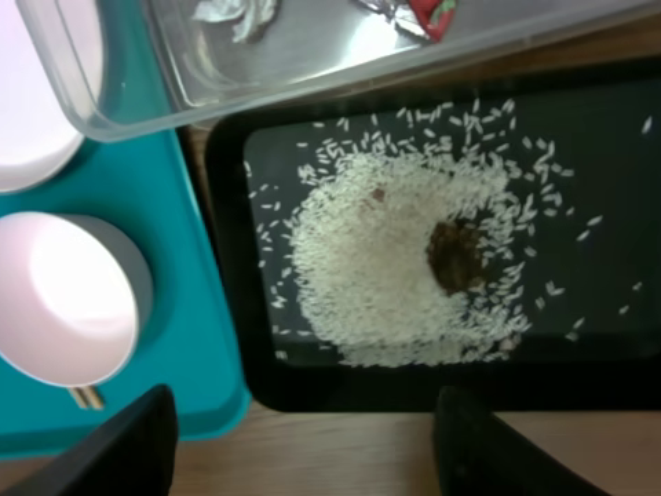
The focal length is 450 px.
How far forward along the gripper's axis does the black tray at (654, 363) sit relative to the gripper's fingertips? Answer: About 146 millimeters
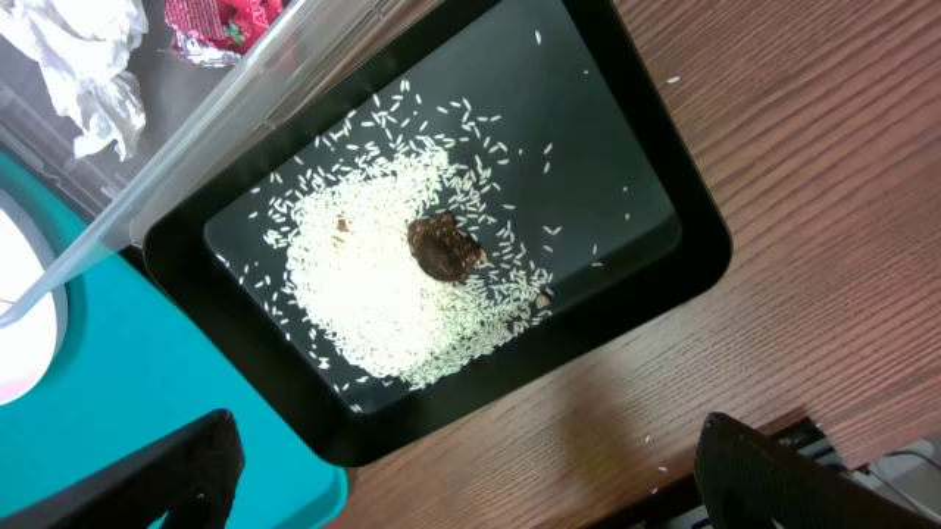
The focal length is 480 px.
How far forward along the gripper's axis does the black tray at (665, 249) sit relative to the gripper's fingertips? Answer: About 185 millimeters
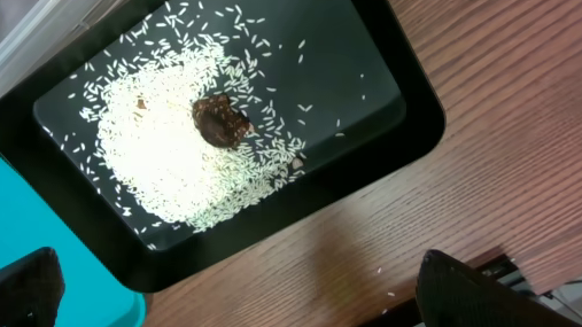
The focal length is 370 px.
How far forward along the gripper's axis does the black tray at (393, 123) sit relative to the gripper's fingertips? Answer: About 185 millimeters
